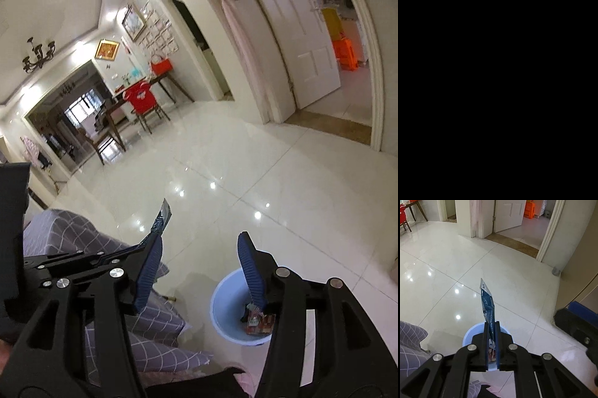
What depth would a depth sensor at the camera report for the white tile floor at pixel (435, 278)? roughly 93.9 cm
Find the depth of the spot at pixel (443, 275). roughly 96.3 cm
Between the blue wrapper at pixel (488, 310) and the spot at pixel (561, 275), which is further from where the shot was taken? the spot at pixel (561, 275)
what depth is the spot at pixel (406, 336) at roughly 26.2 cm
If I'm looking through this camera, how far away is the spot at pixel (557, 283)? roughly 109.9 cm
